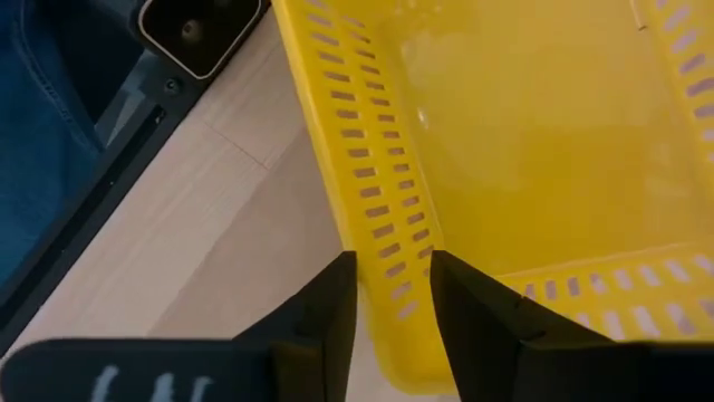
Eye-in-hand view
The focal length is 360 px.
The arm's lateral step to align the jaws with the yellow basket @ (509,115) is 4.9 cm right.
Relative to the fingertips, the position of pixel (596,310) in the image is lower.
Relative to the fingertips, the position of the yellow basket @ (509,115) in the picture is higher.
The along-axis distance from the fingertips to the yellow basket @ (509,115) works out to 5.0 cm.
